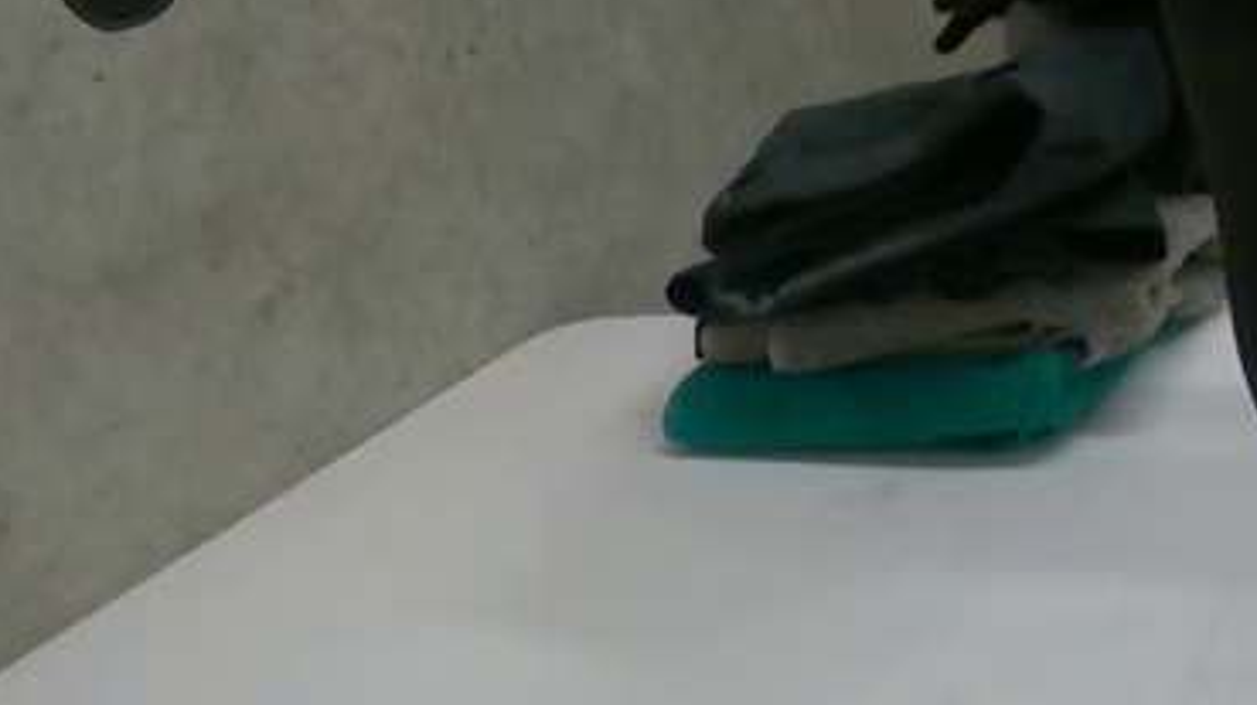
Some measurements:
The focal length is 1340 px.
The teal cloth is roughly 45 mm across.
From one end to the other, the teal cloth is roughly 210 mm.
